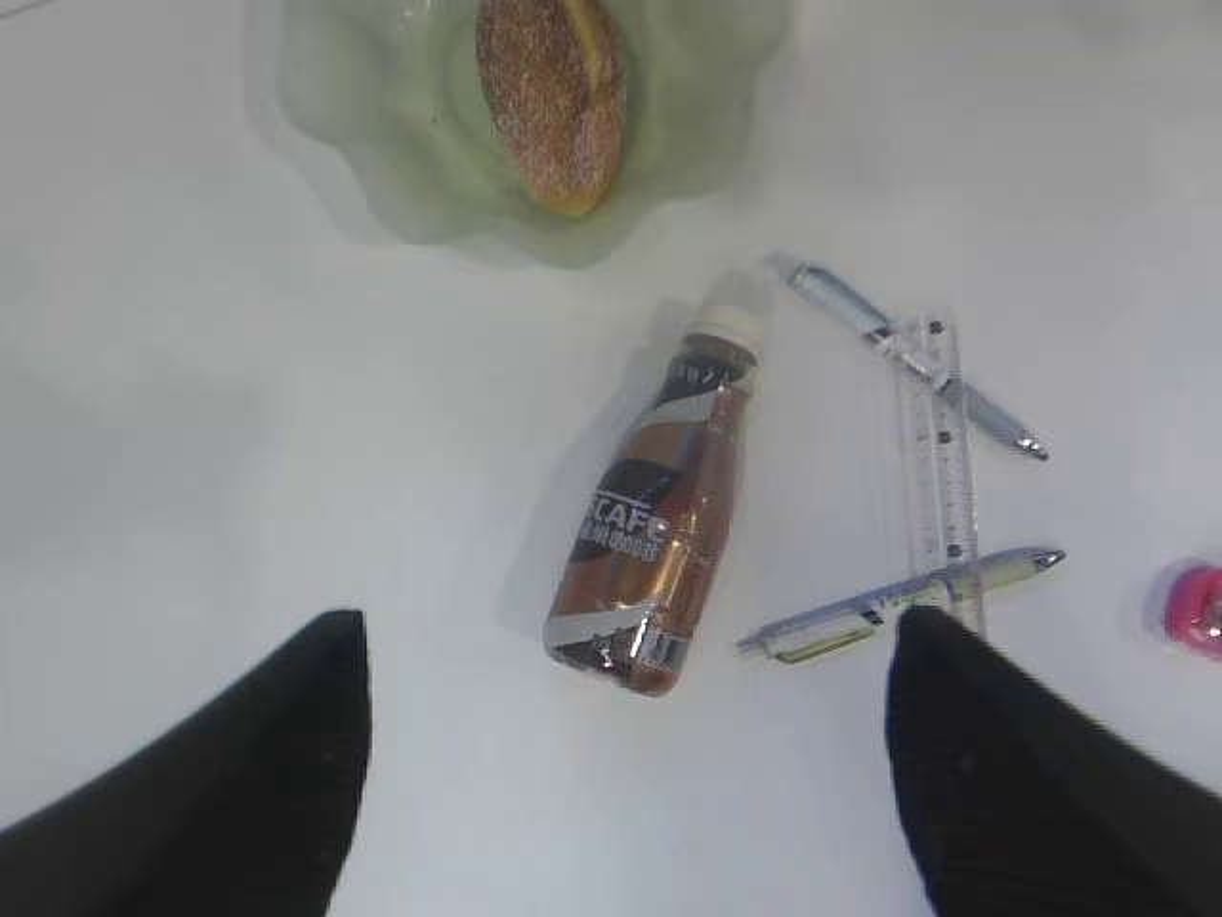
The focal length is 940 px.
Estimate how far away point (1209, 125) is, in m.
0.445
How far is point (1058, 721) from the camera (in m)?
0.089
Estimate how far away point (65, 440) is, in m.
0.430
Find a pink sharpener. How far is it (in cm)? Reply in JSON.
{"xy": [1194, 606], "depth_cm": 40.3}
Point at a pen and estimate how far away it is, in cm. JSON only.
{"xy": [799, 639], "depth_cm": 40.8}
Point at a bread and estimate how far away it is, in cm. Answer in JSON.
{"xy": [548, 62], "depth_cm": 38.5}
